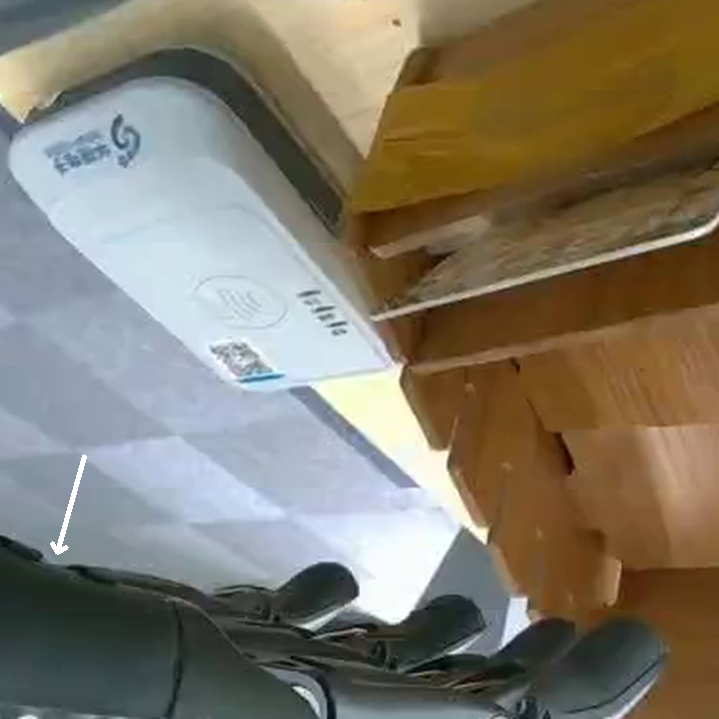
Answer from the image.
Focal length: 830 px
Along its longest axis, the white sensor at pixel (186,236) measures 4.7in.
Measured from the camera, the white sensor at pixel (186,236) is 9.7in away.
